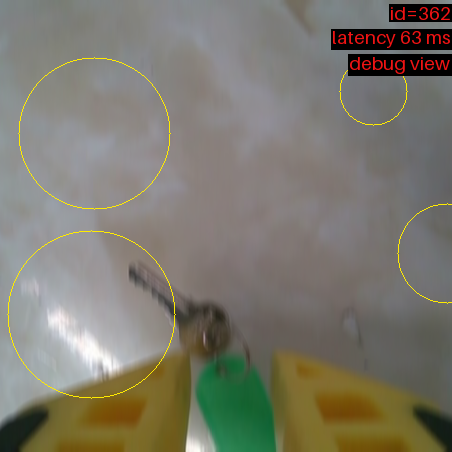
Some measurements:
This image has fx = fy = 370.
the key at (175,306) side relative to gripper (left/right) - Left.
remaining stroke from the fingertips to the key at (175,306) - 3.5 cm.
